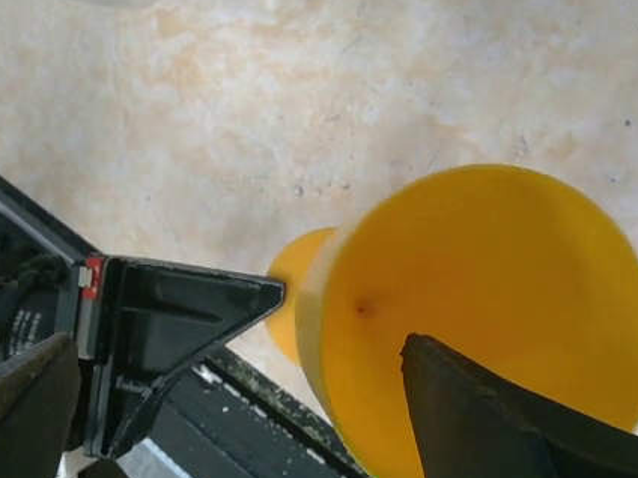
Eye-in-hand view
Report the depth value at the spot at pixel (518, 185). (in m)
The spot at pixel (518, 185) sits about 0.143 meters away.
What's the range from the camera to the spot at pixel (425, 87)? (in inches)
Roughly 17.0 inches from the viewpoint.
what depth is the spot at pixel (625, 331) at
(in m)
Maybe 0.147 meters.
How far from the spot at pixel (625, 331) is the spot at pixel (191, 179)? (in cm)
About 44.4 centimeters, straight-line.
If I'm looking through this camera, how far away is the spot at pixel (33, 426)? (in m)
Close to 0.109 meters.
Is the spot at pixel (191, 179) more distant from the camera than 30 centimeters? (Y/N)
Y
